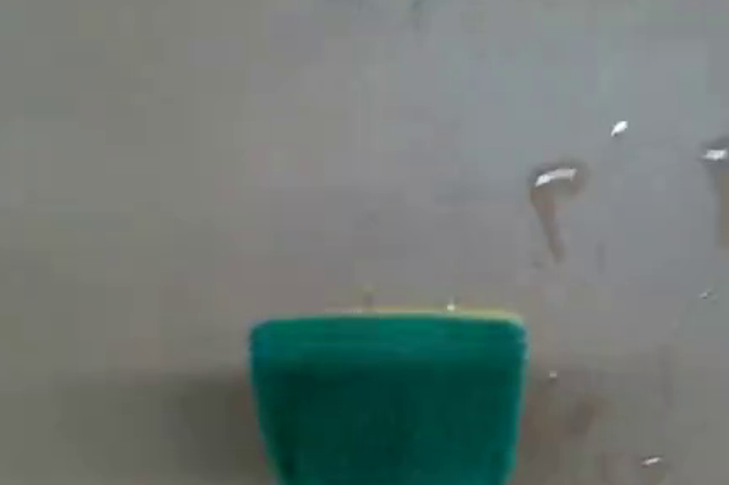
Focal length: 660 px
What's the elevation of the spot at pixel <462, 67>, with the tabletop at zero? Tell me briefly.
It's 0 mm up.
